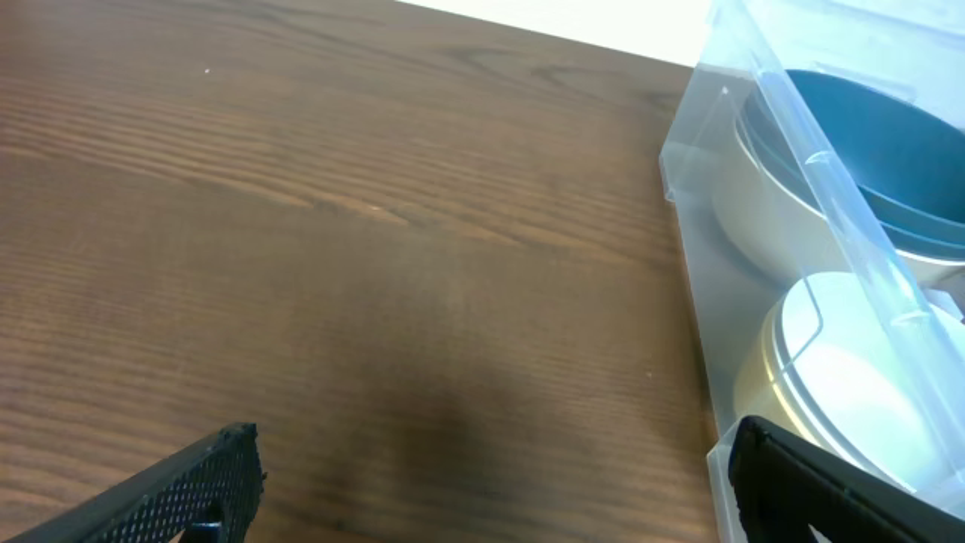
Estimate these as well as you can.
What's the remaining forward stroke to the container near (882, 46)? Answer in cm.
32.7 centimeters

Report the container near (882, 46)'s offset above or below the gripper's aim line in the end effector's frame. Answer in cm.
up: 6.5 centimeters

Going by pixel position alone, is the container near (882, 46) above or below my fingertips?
above

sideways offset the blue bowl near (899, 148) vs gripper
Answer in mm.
right: 302 millimeters

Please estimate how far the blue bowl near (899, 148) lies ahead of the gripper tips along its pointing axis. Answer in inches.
11.3 inches

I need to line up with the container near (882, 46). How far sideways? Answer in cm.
right: 29.5 centimeters

